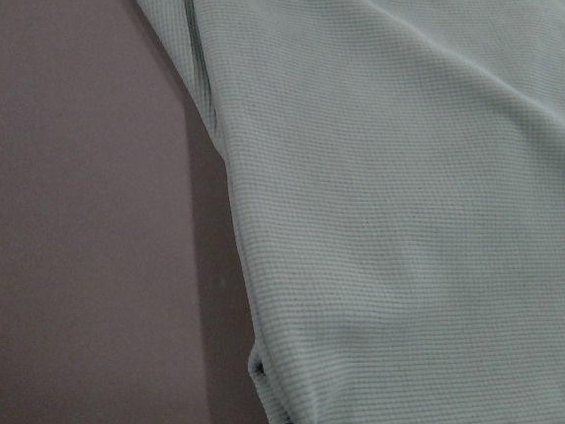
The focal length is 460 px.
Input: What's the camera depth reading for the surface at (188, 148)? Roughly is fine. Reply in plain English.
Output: The distance between the lens and the surface at (188, 148) is 20 cm.
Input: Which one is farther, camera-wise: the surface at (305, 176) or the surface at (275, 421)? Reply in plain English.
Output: Of the surface at (305, 176) and the surface at (275, 421), the one sitting further away is the surface at (305, 176).
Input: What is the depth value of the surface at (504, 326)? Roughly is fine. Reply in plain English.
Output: The surface at (504, 326) is at a depth of 20 cm.
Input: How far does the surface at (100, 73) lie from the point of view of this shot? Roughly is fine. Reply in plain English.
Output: Seen from the camera, the surface at (100, 73) lies at a depth of 20 cm.
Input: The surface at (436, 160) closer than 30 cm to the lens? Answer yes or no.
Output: yes
